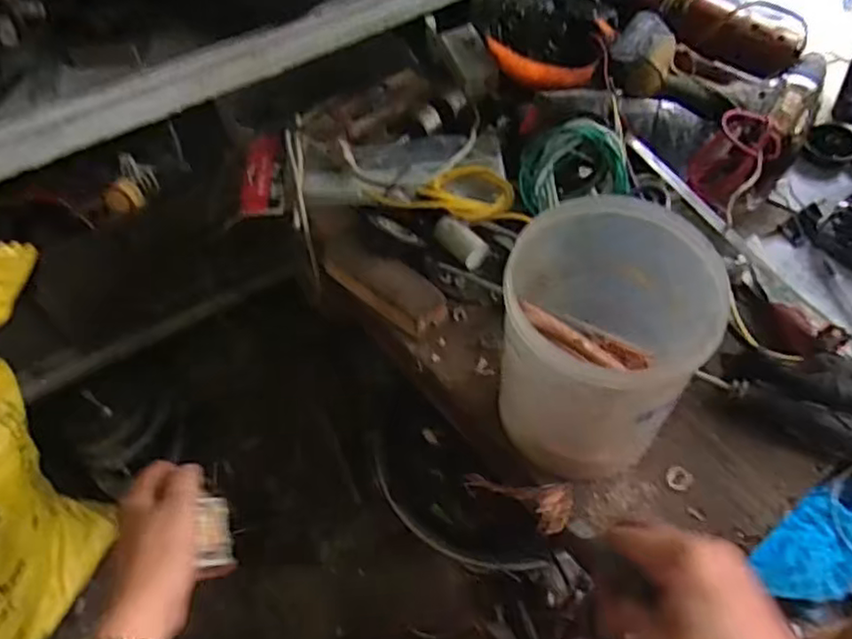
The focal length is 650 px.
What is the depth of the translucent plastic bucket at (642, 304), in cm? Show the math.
Edges: (606, 194), (606, 477)
True size ~ 20.1 cm
Size in pixels = 477 - 194 = 283 px
Depth = focal length * true size / size in pixels = 650 * 20.1 / 283 = 46.2 cm
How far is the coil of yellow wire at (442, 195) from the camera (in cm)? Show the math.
Edges: (372, 196), (514, 193)
True size ~ 14.0 cm
Size in pixels = sqrt((514 - 372)**2 + (196 - 193)**2) = 142 px
Depth = focal length * true size / size in pixels = 650 * 14.0 / 142 = 64.1 cm
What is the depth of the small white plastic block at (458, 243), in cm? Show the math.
Edges: (438, 220), (483, 262)
True size ~ 6.0 cm
Size in pixels = sqrt((483 - 438)**2 + (262 - 220)**2) = 62 px
Depth = focal length * true size / size in pixels = 650 * 6.0 / 62 = 62.9 cm
